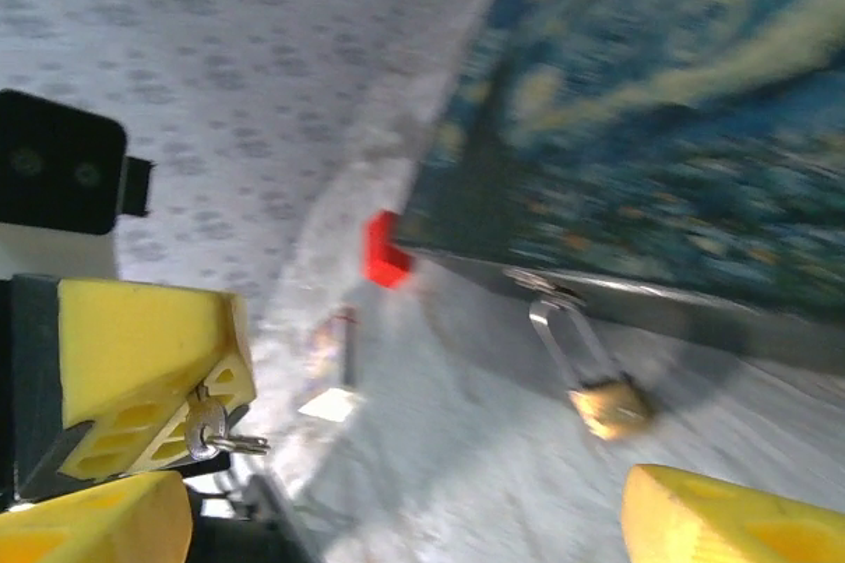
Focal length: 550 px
**Question:** Flicking between left and right images of a stereo camera here, which would appear to jump more: the key at column 219, row 440 or the padlock at column 606, row 401?
[A] the key
[B] the padlock
**Answer:** A

**Question:** Is this statement false or true: the key at column 219, row 440 is not to the right of the padlock at column 606, row 401?
[A] false
[B] true
**Answer:** B

**Question:** Which object has less sideways clearance from the picture's right border, the padlock at column 606, row 401 or the key at column 219, row 440?
[A] the padlock
[B] the key
**Answer:** A

**Question:** Which statement about distance from the camera is false: the key at column 219, row 440 is nearer or the padlock at column 606, row 401 is nearer?
[A] the key is nearer
[B] the padlock is nearer
**Answer:** B

